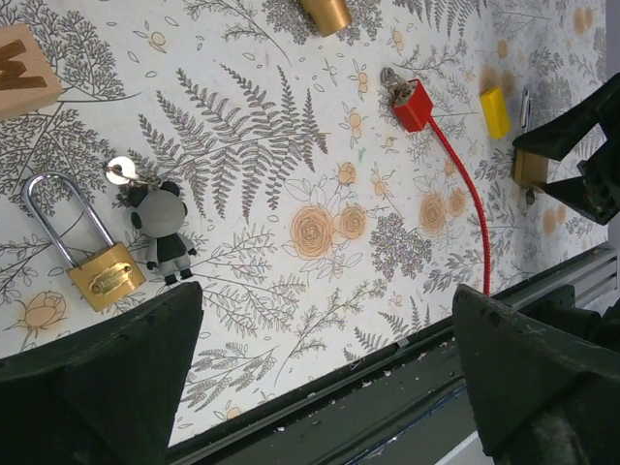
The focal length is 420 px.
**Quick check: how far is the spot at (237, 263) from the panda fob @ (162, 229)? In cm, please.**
6.1 centimeters

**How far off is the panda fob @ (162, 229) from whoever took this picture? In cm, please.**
23.2 centimeters

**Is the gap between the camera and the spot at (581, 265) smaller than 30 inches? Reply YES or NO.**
YES

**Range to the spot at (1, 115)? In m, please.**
0.190 meters

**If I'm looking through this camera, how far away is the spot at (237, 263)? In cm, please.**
27.8 centimeters

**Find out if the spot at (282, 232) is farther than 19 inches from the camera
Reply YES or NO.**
NO

